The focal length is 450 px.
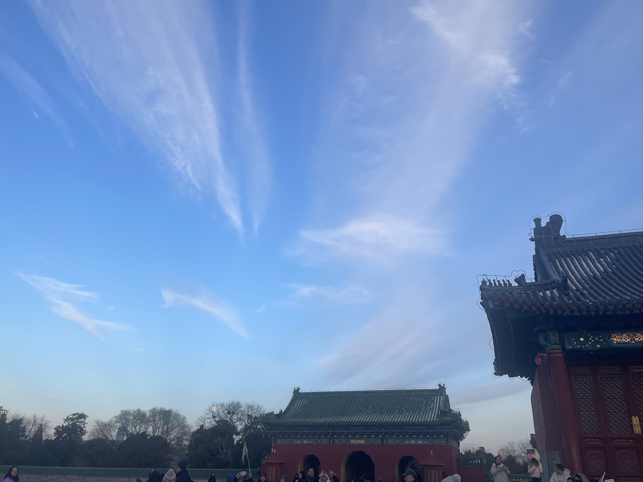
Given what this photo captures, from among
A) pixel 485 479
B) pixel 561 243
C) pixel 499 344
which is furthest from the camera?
pixel 485 479

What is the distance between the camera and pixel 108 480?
36.6 meters

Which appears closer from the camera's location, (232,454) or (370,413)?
(370,413)

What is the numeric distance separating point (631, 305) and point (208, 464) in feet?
135

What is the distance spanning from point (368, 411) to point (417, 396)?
388 cm

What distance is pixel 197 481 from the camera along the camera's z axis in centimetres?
3482

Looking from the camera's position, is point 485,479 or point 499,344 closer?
point 499,344

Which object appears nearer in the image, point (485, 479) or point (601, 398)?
point (601, 398)

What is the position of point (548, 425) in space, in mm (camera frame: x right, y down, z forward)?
(6027, 4908, 11976)

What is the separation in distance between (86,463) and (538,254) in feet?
162

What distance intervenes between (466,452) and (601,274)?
36.6 metres

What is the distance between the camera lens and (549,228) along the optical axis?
16.8 metres

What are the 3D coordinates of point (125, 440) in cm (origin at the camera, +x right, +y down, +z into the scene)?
(-2055, 2096, 4765)

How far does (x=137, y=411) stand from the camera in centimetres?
6811

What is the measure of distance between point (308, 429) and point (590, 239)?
23.0 m

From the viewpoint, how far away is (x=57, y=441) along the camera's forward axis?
159ft

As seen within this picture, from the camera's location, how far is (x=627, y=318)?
1112 centimetres

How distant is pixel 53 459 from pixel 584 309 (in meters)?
54.1

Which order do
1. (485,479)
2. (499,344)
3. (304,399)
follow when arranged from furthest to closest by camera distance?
(304,399) → (485,479) → (499,344)

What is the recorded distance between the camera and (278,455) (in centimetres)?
3175

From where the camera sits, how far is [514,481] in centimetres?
2896

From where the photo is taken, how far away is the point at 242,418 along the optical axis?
175ft

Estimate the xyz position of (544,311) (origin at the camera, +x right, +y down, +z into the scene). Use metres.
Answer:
(5.41, 1.72, 10.89)
